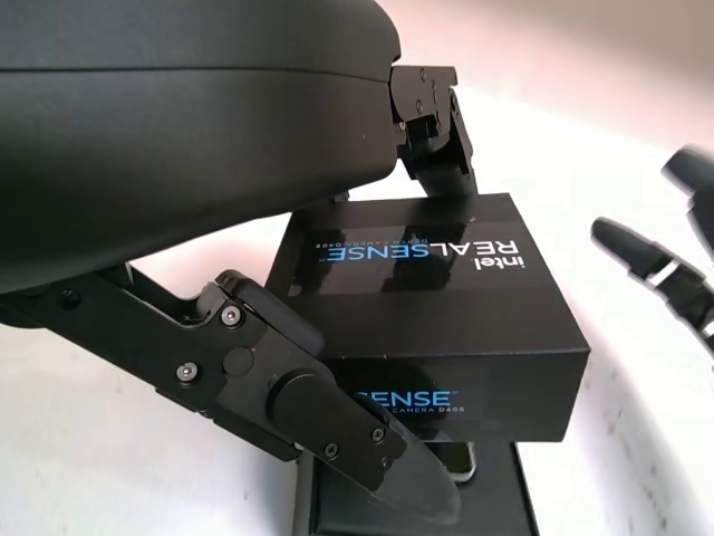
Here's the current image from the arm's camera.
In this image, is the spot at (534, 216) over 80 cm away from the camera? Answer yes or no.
No
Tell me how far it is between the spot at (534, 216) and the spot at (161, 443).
About 32.5 cm, straight-line.
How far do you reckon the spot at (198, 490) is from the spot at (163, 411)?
Somewhere around 3.8 cm.
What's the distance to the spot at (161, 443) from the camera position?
Depth: 18.4 cm.
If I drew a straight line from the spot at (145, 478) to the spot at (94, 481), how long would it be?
approx 1.8 cm
